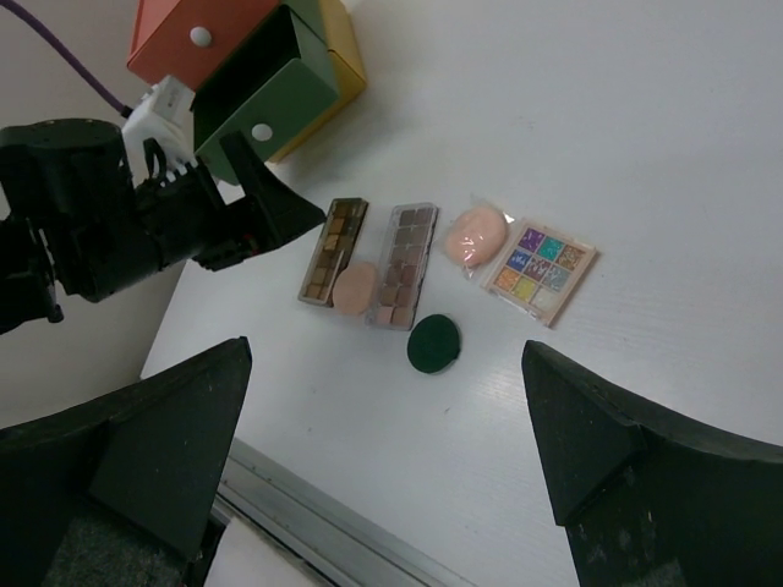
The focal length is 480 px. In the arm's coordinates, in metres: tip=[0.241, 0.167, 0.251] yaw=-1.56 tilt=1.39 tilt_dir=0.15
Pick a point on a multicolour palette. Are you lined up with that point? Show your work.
Multicolour palette: at (545, 270)
Spot straight below the gripper: (611, 446)
Error right in the image ≈ -0.023 m
Error up in the image ≈ 0.135 m
Image right, in the arm's axes = (cos(yaw), sin(yaw)) = (cos(-1.56), sin(-1.56)) = (0.011, -1.000)
Image up, in the arm's axes = (-sin(yaw), cos(yaw)) = (1.000, 0.011)
Move = error right * image right + error up * image up = -0.023 * (0.011, -1.000) + 0.135 * (1.000, 0.011) = (0.135, 0.024) m
Target = tip + move = (0.241, 0.167) + (0.135, 0.024) = (0.376, 0.191) m
Length of the move = sqrt(0.135^2 + 0.024^2) = 0.137 m
Lined up (within 0.02 m)? 0.137 >= 0.02, so no
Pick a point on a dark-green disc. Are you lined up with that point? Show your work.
Dark-green disc: at (431, 344)
Spot straight below the gripper: (611, 446)
Error right in the image ≈ -0.130 m
Error up in the image ≈ 0.097 m
Image right, in the arm's axes = (cos(yaw), sin(yaw)) = (cos(-1.56), sin(-1.56)) = (0.011, -1.000)
Image up, in the arm's axes = (-sin(yaw), cos(yaw)) = (1.000, 0.011)
Move = error right * image right + error up * image up = -0.130 * (0.011, -1.000) + 0.097 * (1.000, 0.011) = (0.096, 0.131) m
Target = tip + move = (0.241, 0.167) + (0.096, 0.131) = (0.337, 0.298) m
Length of the move = sqrt(0.096^2 + 0.131^2) = 0.162 m
Lined up (within 0.02 m)? 0.162 >= 0.02, so no
